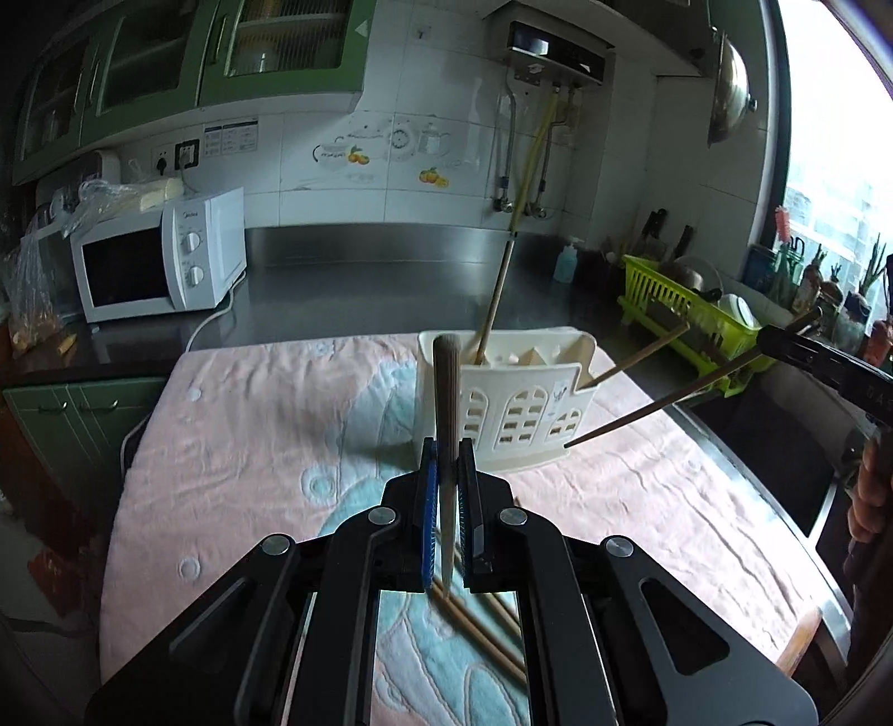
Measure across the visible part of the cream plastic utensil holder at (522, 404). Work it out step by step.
True size ≈ 15.5 cm
Opposite edges: (504, 330), (504, 471)
Size in the image = 471 - 330 = 141 px
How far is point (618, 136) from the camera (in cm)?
88.4
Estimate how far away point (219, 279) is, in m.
0.633
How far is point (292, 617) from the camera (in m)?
0.051
